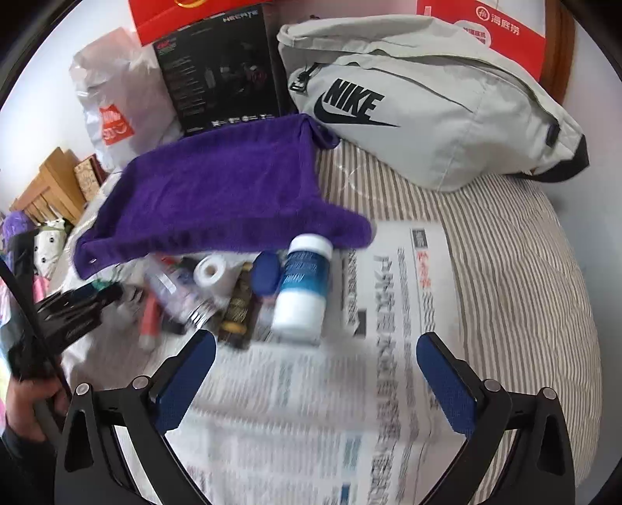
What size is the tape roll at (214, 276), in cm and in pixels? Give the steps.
Real span: about 3.0 cm
Edge pixels: (208, 291), (224, 257)
Span in pixels = sqrt((224 - 208)^2 + (291 - 257)^2) = 38 px
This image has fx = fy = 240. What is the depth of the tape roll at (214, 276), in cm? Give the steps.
Depth = focal length * real span / span in pixels = 240 * 3.0 / 38 = 18.9 cm
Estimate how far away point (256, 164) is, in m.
0.29
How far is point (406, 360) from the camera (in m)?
0.16
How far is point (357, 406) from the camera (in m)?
0.14
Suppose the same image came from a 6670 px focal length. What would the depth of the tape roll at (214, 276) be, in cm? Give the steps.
Depth = focal length * real span / span in pixels = 6670 * 3.0 / 38 = 526.6 cm
